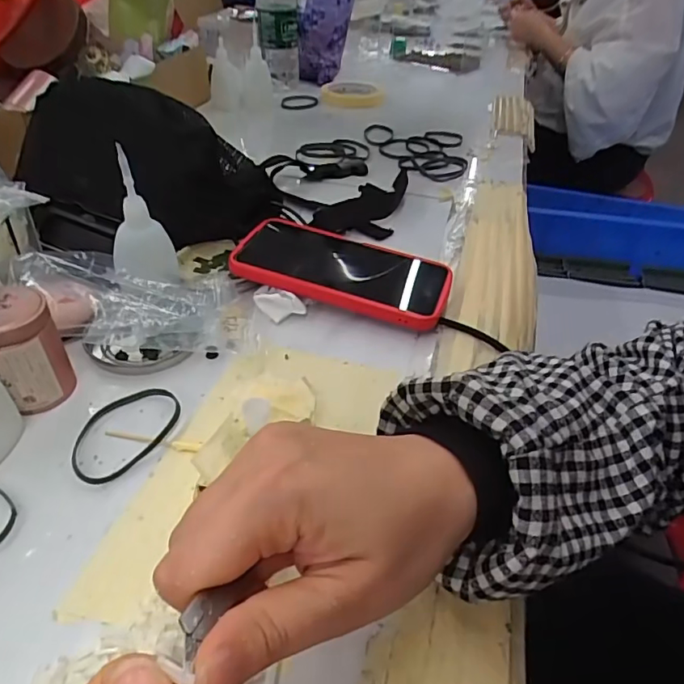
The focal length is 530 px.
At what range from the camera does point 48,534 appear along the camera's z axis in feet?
0.85

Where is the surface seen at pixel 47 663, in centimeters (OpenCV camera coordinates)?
(-12.1, 13.2, 21.5)

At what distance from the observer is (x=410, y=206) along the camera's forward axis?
1.812 feet

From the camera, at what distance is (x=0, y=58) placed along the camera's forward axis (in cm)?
57.0

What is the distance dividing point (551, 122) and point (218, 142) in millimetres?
1007

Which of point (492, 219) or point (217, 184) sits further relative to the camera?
point (492, 219)

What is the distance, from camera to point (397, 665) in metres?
0.22

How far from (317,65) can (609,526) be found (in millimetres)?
934

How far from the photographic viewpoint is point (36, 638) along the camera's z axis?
223mm

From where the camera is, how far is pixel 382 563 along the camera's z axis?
0.17 metres

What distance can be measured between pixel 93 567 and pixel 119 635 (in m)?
0.04

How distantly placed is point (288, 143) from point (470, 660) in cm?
76.6

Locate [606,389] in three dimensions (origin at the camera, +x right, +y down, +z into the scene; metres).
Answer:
(0.139, 0.025, 0.277)

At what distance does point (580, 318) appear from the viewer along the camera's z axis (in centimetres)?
71.8

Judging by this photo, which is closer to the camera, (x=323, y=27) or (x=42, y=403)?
(x=42, y=403)

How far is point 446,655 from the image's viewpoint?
0.22 meters

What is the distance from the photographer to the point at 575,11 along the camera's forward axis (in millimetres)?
1167

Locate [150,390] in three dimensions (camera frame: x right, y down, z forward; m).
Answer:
(-0.120, 0.031, 0.331)

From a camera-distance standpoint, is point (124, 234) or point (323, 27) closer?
point (124, 234)

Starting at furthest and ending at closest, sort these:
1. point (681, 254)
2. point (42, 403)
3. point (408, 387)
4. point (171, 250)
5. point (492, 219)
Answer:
point (681, 254), point (492, 219), point (171, 250), point (42, 403), point (408, 387)

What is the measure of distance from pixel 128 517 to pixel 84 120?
0.33 metres

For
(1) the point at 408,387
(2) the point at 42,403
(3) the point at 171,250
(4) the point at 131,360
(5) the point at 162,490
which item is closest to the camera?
(1) the point at 408,387

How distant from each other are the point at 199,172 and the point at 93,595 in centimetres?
33.3
